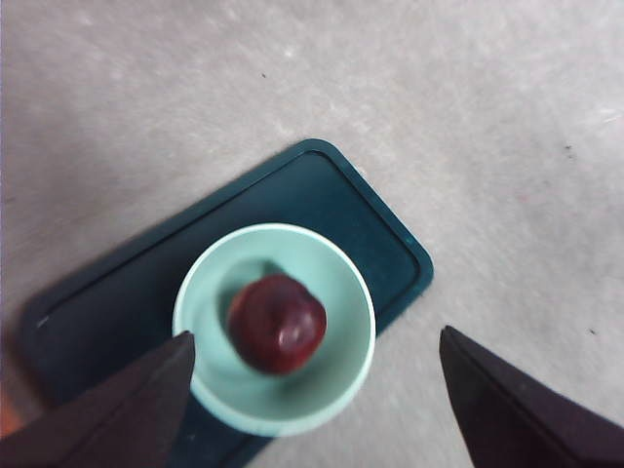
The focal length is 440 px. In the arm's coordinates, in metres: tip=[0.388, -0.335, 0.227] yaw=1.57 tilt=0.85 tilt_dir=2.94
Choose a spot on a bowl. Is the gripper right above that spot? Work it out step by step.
Bowl: pixel (343, 283)
Going straight down, the gripper lands at: (255, 411)
Offset right in the picture ~ 0.050 m
Offset up in the picture ~ 0.078 m
Picture right, in the arm's axes = (cos(yaw), sin(yaw)) = (cos(1.57), sin(1.57)) = (0.001, 1.000)
Picture up, in the arm's axes = (-sin(yaw), cos(yaw)) = (-1.000, 0.001)
Move = offset right * picture right + offset up * picture up = 0.050 * (0.001, 1.000) + 0.078 * (-1.000, 0.001) = (-0.078, 0.050) m
Target = tip + move = (0.388, -0.335) + (-0.078, 0.050) = (0.310, -0.285) m
Distance to move = sqrt((-0.078)**2 + 0.050**2) = 0.093 m
Lined up (within 0.02 m)? 0.093 >= 0.02, so no
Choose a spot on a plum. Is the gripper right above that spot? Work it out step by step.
Plum: pixel (278, 325)
Going straight down, the gripper lands at: (255, 411)
Offset right in the picture ~ 0.004 m
Offset up in the picture ~ 0.041 m
Picture right, in the arm's axes = (cos(yaw), sin(yaw)) = (cos(1.57), sin(1.57)) = (0.001, 1.000)
Picture up, in the arm's axes = (-sin(yaw), cos(yaw)) = (-1.000, 0.001)
Move = offset right * picture right + offset up * picture up = 0.004 * (0.001, 1.000) + 0.041 * (-1.000, 0.001) = (-0.041, 0.004) m
Target = tip + move = (0.388, -0.335) + (-0.041, 0.004) = (0.347, -0.331) m
Distance to move = sqrt((-0.041)**2 + 0.004**2) = 0.041 m
Lined up (within 0.02 m)? 0.041 >= 0.02, so no
